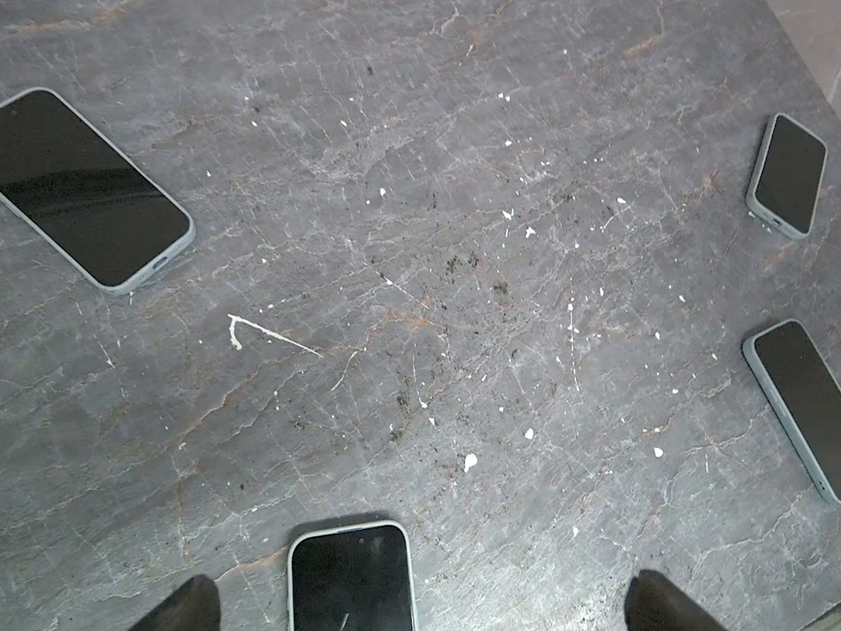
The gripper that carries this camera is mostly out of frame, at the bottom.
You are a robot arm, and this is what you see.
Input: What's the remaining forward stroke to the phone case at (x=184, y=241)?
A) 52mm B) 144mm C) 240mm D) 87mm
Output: C
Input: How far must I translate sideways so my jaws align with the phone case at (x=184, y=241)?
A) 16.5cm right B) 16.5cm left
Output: B
